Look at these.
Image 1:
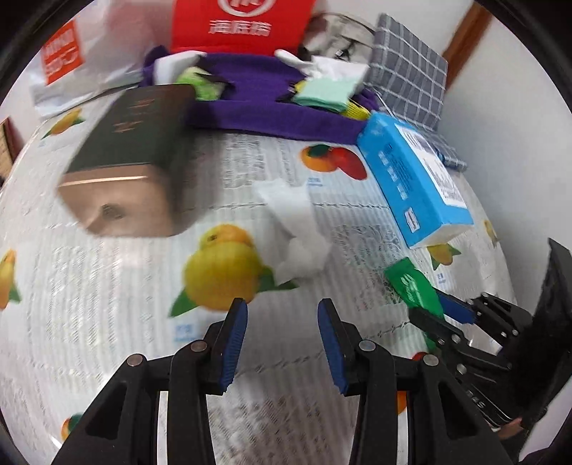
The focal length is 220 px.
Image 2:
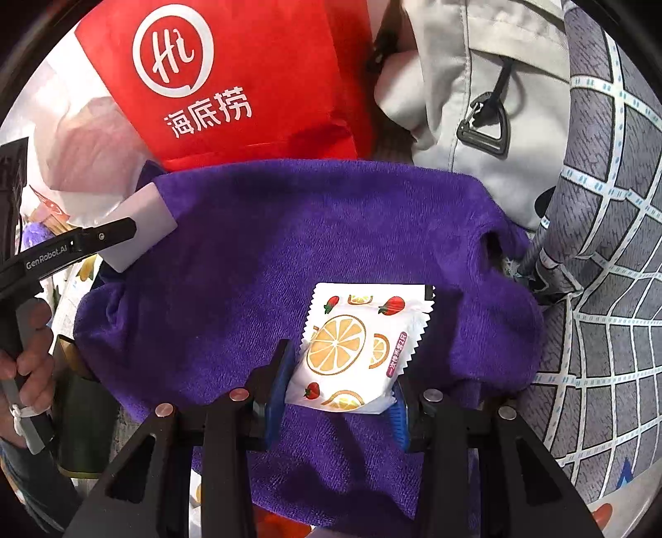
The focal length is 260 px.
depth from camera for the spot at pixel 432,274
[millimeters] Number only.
146

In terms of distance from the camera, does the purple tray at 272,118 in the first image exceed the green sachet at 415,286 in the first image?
Yes

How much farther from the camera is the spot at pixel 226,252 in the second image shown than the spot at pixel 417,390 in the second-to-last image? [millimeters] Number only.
131

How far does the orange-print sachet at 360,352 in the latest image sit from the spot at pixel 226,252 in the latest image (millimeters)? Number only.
144

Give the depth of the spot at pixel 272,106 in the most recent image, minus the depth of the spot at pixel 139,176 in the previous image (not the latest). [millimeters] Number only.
47

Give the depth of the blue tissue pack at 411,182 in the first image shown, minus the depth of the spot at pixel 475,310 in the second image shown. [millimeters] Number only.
74

